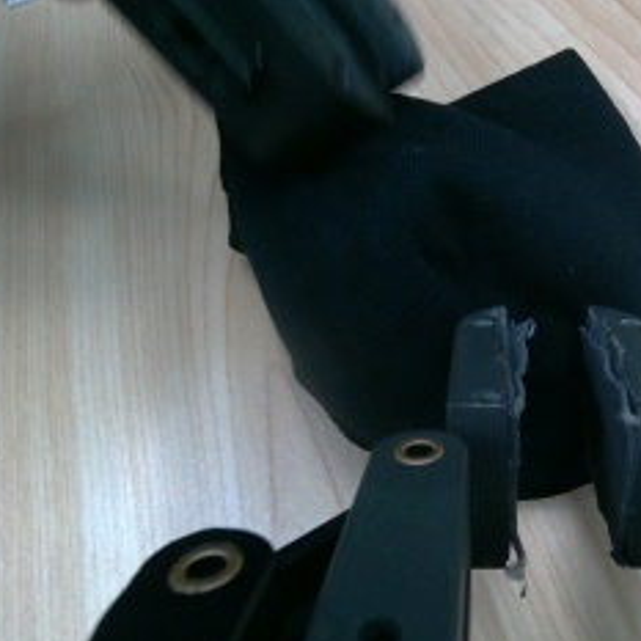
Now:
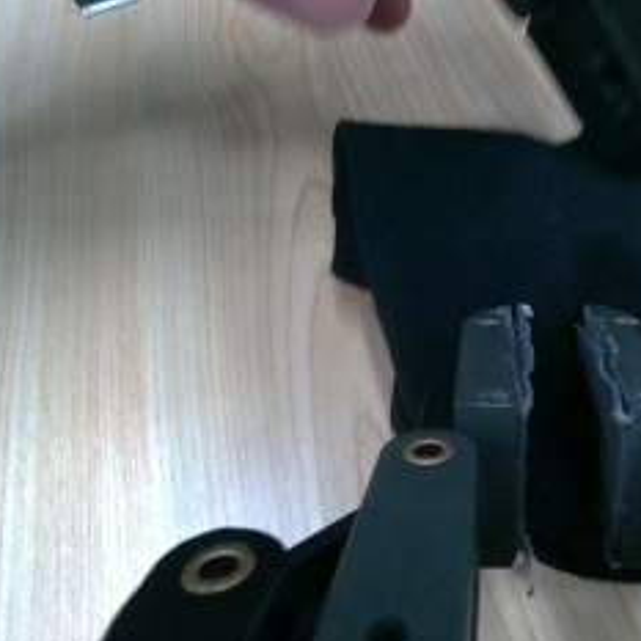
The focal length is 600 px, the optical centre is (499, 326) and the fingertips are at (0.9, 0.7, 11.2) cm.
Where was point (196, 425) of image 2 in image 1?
[119, 384]
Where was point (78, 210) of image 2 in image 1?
[5, 191]
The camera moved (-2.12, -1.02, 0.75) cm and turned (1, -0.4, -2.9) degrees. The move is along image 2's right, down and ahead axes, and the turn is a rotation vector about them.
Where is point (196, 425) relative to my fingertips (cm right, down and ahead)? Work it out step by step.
Match in image 1: (119, 384)
Lens distortion: small
Corrected for the turn = (119, 384) rotated by (-1, 0.4, 2.9) degrees = (122, 375)
Disparity in x = 122 - 196 = -74 px
Pixels from centre = 122 - 499 = -377 px
Depth = (focal length * move right - pixels from centre * move ahead) / disparity = (600 * (-2.12) - (-377) * 0.75) / (-74) = (-1272 - (-282.75)) / (-74) = -989.25 / (-74) = 13.4 cm
Right of the camera = (x - centre x) * depth / focal length = (196 - 499) * 13.4 / 600 = -6.8 cm
Down from the camera = (y - centre y) * depth / focal length = (425 - 326) * 13.4 / 600 = 2.2 cm
Offset = (right, down, depth) - fingertips = (-6.8, 2.2, 13.4) - (0.9, 0.7, 11.2) = (-7.7, 1.5, 2.2) cm
If I closed now, would that point be between the fingertips? no
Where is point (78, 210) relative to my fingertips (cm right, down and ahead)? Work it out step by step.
Match in image 1: (5, 191)
Lens distortion: small
Corrected for the turn = (5, 191) rotated by (-1, 0.4, 2.9) degrees = (21, 178)
Disparity in x = 21 - 78 = -57 px
Pixels from centre = 21 - 499 = -478 px
Depth = (focal length * move right - pixels from centre * move ahead) / disparity = (600 * (-2.12) - (-478) * 0.75) / (-57) = (-1272 - (-358.5)) / (-57) = -913.5 / (-57) = 16.0 cm
Right of the camera ≈ -11.4 cm
Down from the camera ≈ -3.1 cm
Offset = (right, down, depth) - fingertips = (-11.4, -3.1, 16.0) - (0.9, 0.7, 11.2) = (-12.3, -3.8, 4.8) cm
If I closed now, would that point be between the fingertips? no
